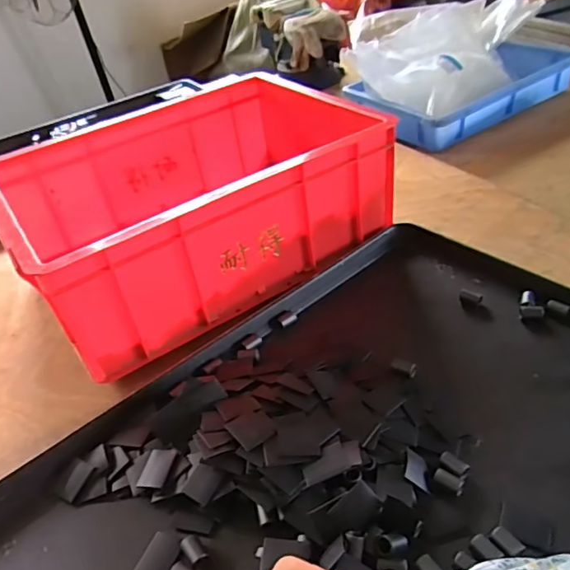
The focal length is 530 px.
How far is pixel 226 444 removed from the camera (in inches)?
16.17

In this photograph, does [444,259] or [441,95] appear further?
[441,95]

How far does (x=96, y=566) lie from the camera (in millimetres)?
389

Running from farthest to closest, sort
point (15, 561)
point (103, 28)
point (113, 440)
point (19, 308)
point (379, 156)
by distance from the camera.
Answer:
point (103, 28) → point (19, 308) → point (379, 156) → point (113, 440) → point (15, 561)

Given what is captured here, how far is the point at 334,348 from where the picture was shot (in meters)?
0.532

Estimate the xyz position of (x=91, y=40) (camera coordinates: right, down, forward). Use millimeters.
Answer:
(-847, -1066, 2397)

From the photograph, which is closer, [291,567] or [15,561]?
[291,567]

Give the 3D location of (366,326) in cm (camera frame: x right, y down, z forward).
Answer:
(8.4, 4.3, 54.9)

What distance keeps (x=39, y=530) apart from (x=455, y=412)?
0.349m

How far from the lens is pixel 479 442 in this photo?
42.3cm

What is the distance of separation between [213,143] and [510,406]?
0.547 metres

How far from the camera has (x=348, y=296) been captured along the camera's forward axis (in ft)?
1.939

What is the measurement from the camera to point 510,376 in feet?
1.552

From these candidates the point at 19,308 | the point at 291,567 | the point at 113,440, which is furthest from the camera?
the point at 19,308

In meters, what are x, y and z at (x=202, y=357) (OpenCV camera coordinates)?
(-0.082, 0.071, 0.526)

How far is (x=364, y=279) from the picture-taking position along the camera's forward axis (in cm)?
60.8

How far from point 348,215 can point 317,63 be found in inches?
26.56

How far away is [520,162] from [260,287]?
0.504 metres

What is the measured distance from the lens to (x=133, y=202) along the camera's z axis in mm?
765

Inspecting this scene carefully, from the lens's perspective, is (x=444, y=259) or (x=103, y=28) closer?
(x=444, y=259)

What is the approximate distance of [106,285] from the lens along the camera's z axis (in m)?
0.476

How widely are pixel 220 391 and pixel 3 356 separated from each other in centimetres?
29.1

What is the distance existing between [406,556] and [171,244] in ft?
1.062
